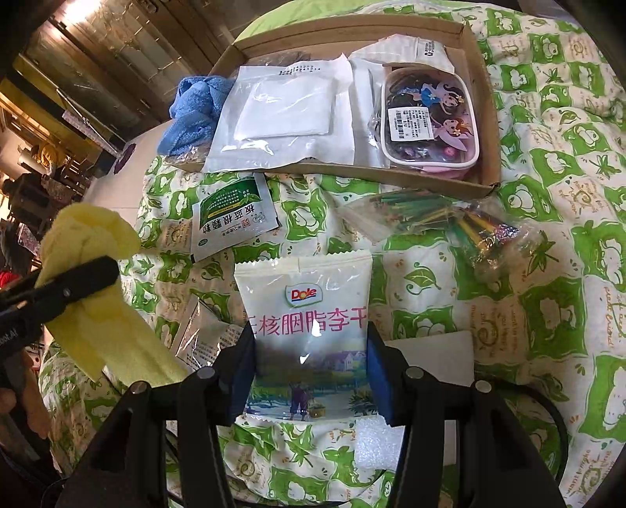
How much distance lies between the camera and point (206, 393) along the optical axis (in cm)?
6.5

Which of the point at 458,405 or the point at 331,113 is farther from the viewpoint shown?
the point at 331,113

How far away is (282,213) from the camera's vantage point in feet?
0.60

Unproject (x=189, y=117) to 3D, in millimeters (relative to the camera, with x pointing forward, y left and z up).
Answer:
(185, 124, 145)

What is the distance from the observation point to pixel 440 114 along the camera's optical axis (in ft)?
0.43

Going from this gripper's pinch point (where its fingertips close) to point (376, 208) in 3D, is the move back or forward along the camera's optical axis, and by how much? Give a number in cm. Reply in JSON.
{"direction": "forward", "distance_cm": 3.3}

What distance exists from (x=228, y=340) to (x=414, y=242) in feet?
0.49

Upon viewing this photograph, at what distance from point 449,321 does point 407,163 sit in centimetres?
10.0

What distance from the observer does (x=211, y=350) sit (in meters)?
0.17

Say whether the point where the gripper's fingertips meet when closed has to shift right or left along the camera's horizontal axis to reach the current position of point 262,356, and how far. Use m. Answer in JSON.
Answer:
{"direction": "left", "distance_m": 0.025}

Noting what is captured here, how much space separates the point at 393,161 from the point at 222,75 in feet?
0.84

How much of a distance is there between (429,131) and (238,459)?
0.916 feet

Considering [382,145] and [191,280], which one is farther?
[191,280]

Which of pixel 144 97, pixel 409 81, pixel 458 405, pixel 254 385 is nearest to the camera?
pixel 458 405

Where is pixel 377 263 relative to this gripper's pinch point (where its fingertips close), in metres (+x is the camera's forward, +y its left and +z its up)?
(0.024, -0.040, 0.036)

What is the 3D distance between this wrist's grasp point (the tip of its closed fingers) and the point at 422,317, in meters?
0.06

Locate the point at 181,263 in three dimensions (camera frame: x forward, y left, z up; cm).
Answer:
(20.2, 12.3, -0.1)

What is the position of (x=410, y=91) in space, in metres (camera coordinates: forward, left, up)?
(0.140, -0.074, 0.131)

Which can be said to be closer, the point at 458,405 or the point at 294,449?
the point at 458,405

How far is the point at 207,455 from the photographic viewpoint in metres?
0.04

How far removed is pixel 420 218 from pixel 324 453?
0.555 ft

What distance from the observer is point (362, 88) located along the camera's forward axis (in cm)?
17.1

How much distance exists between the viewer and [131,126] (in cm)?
120.6

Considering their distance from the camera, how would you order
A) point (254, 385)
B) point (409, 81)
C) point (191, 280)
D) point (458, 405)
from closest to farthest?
point (458, 405)
point (254, 385)
point (409, 81)
point (191, 280)

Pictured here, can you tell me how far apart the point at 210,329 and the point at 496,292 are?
0.665 ft

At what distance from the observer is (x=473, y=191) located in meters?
0.12

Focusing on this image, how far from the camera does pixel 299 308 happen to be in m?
0.10
